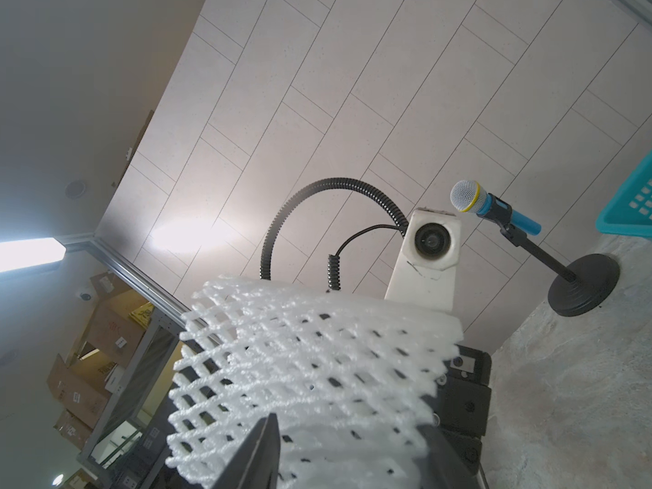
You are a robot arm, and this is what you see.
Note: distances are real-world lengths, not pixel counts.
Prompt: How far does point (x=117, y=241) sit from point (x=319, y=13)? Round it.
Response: 76 cm

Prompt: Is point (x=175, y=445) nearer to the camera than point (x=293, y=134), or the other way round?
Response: point (x=175, y=445)

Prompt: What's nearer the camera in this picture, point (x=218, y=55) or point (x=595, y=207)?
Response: point (x=595, y=207)

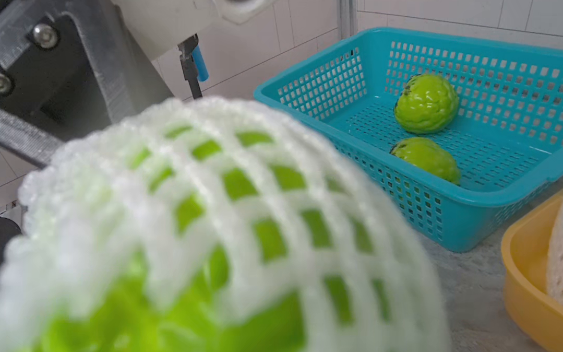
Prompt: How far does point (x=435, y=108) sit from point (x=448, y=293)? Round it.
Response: 24 cm

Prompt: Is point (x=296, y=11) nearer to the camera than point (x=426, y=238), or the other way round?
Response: point (x=426, y=238)

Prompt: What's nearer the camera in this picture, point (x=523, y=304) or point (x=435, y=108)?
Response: point (x=523, y=304)

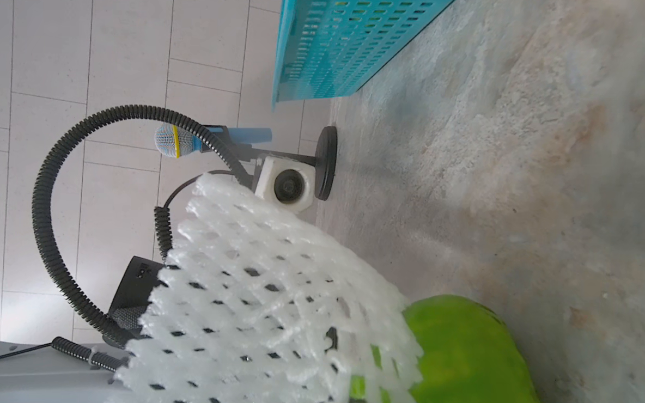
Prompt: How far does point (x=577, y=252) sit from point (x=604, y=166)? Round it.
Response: 3 cm

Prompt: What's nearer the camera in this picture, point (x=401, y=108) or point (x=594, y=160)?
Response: point (x=594, y=160)

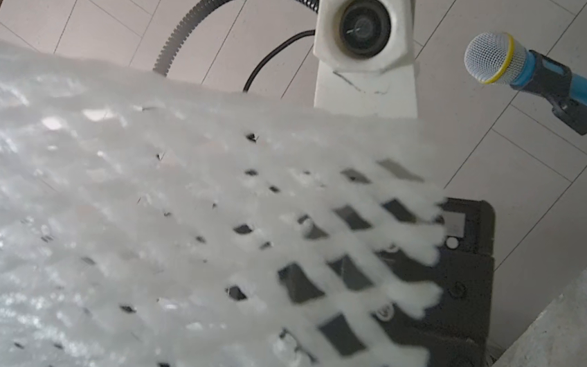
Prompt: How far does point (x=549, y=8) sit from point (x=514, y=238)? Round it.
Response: 29 cm

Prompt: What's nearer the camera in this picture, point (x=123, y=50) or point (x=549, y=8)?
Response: point (x=549, y=8)

